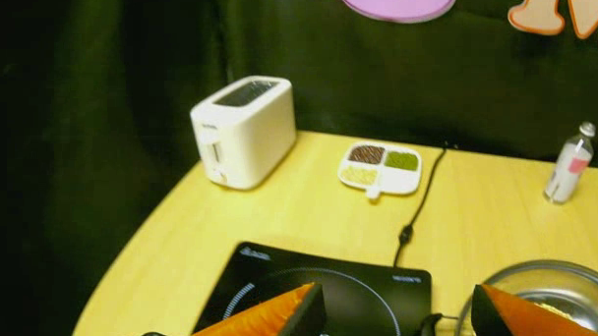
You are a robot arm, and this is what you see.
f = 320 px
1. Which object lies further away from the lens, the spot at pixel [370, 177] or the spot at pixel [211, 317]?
spot at pixel [370, 177]
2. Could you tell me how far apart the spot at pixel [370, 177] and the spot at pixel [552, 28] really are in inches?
19.8
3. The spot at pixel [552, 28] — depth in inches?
15.7
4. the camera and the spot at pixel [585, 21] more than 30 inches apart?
no
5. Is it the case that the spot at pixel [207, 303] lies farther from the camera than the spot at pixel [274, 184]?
no
